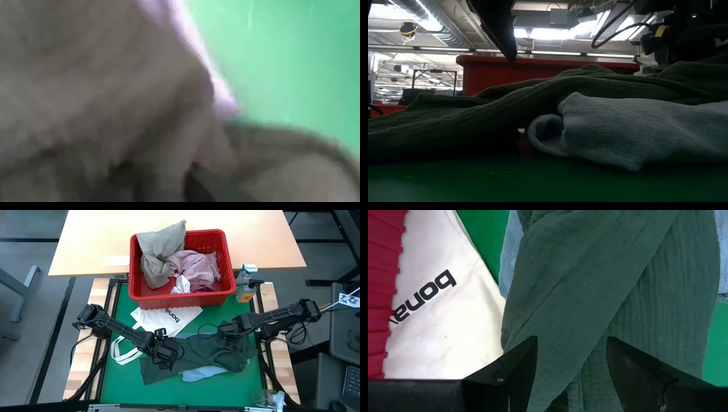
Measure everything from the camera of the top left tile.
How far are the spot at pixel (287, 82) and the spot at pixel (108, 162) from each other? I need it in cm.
~14.4cm.

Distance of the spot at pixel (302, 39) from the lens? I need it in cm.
~20.9cm.

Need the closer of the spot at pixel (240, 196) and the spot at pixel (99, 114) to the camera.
The spot at pixel (240, 196).

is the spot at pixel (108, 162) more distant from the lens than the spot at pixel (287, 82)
No.

